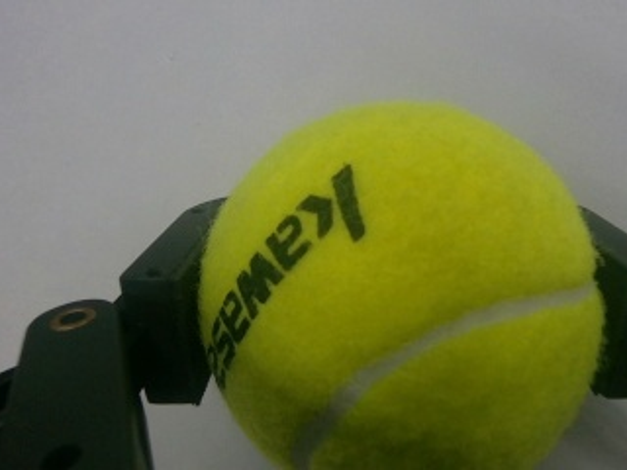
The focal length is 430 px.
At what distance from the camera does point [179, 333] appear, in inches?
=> 3.0 in
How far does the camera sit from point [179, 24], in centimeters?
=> 16.3 cm
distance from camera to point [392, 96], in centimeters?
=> 12.8 cm
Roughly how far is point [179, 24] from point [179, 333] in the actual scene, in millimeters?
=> 132 mm
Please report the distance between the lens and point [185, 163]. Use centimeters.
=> 13.9 cm
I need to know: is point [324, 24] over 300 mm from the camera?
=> No
